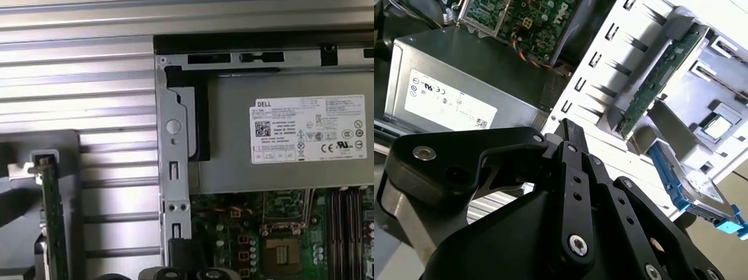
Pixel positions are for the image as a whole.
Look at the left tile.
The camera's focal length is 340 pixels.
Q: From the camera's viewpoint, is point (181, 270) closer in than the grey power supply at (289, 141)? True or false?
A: True.
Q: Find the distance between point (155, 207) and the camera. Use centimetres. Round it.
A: 38 centimetres.
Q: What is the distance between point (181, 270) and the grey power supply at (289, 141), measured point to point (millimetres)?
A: 138 millimetres.
